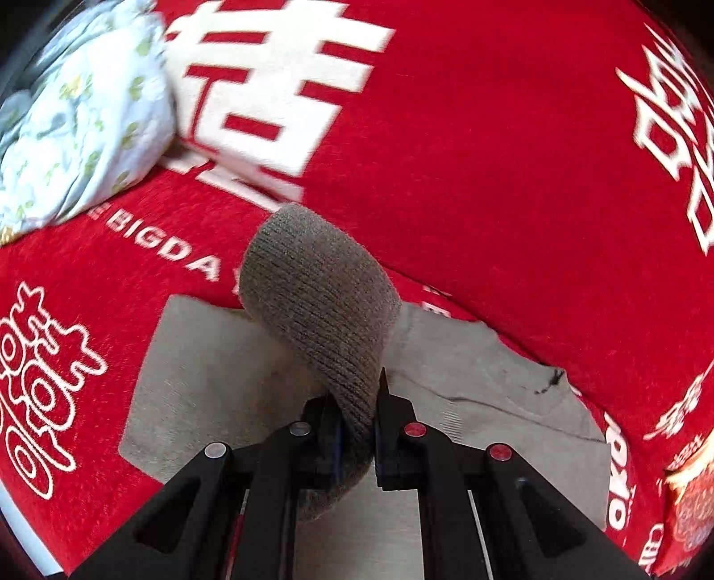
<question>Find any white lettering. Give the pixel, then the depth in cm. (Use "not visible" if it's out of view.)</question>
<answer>(268,98), 22 cm</answer>
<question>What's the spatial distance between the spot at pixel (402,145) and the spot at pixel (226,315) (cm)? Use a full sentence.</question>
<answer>From the spot at pixel (402,145) to the spot at pixel (226,315) it is 22 cm.</answer>
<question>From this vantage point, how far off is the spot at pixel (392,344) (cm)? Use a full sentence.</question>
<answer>The spot at pixel (392,344) has a depth from the camera of 24 cm.</answer>
